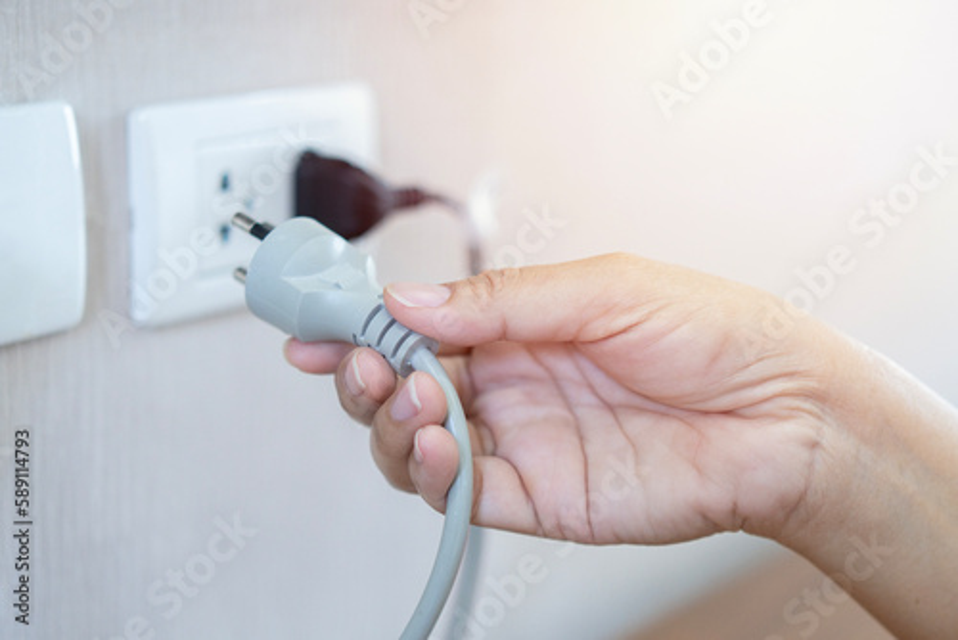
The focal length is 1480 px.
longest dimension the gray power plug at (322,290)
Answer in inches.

2.9

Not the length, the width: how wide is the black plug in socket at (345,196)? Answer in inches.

1.0

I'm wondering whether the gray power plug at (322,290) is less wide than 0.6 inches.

no

